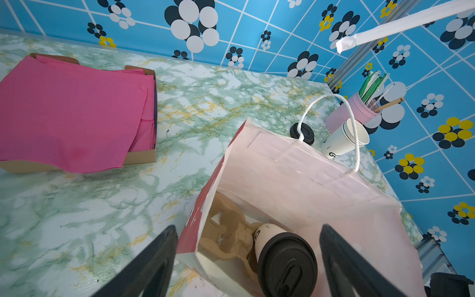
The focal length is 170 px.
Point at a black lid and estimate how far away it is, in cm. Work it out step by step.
Position in the image: (287, 261)
Edges: (258, 264), (316, 264)
Apparent size = 316 − 258 = 58 px
Real size ≈ 8.3 cm
Distance from the camera = focal length × real size / apparent size = 170 × 8.3 / 58 = 24.3 cm
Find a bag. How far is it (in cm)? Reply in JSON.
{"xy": [291, 189], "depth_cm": 25.8}
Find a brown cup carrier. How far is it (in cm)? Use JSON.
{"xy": [226, 239], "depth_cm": 31.9}
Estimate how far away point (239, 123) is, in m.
0.508
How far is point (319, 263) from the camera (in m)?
0.266
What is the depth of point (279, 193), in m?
0.279
